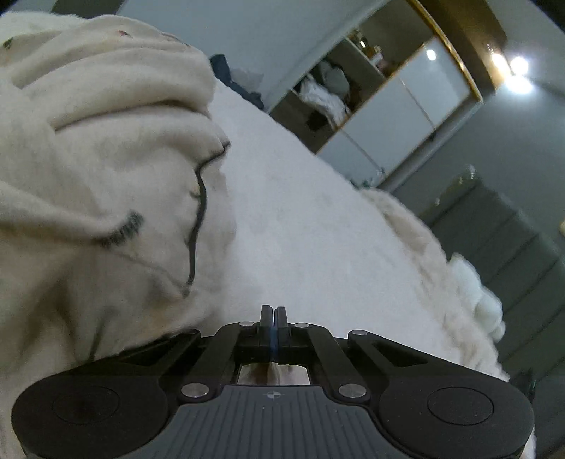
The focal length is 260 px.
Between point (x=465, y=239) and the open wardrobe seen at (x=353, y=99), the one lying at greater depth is the open wardrobe seen at (x=353, y=99).
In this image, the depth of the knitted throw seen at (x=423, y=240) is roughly 1.01 m.
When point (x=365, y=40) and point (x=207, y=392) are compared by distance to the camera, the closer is point (x=207, y=392).
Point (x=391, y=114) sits 1.70 m from the camera.
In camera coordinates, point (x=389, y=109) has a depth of 1.69 m.
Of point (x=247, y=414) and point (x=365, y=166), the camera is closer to point (x=247, y=414).
